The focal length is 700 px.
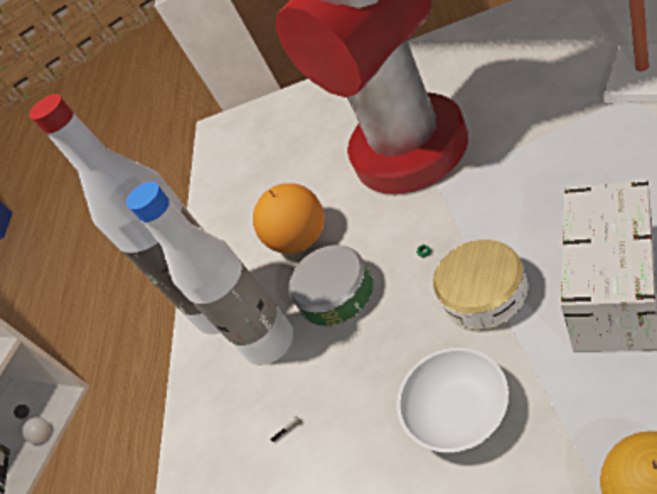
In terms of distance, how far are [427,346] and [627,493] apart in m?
0.243

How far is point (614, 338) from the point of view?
22.31 inches

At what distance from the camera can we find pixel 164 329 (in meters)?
2.091

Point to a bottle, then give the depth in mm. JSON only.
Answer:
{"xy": [214, 279], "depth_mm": 630}

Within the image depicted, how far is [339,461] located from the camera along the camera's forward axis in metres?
0.623

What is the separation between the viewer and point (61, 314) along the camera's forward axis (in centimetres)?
232.8

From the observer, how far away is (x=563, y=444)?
1.814ft

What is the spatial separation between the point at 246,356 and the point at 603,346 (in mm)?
345

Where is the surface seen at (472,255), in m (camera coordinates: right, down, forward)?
(0.137, 0.008, 0.662)

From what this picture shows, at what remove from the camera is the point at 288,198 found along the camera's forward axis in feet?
2.508

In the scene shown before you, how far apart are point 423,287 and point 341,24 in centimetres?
26.6

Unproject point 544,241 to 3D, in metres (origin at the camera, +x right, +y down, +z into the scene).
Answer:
(0.213, -0.005, 0.682)

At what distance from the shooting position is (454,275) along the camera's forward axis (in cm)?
65.6

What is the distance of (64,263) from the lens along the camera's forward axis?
8.201 ft
